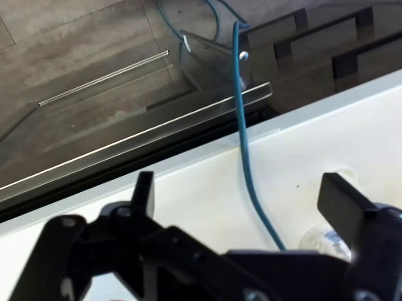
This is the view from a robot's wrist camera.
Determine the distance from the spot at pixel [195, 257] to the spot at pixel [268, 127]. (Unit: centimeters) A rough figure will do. ~30 centimeters
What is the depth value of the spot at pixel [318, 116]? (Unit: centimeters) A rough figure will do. ~36 centimeters
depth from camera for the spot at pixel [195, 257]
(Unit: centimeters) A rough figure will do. ~9 centimeters
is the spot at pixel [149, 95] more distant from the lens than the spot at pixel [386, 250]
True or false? True
